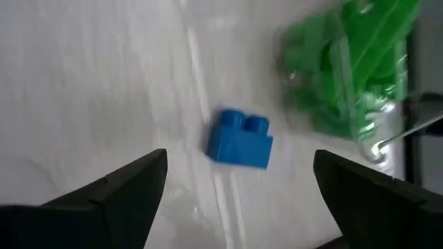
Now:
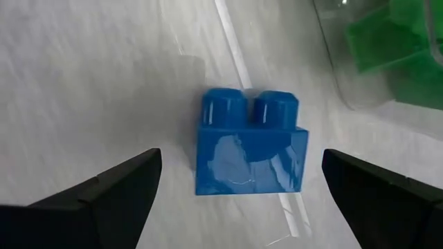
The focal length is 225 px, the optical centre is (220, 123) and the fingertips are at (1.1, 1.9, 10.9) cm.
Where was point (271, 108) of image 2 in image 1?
[257, 123]
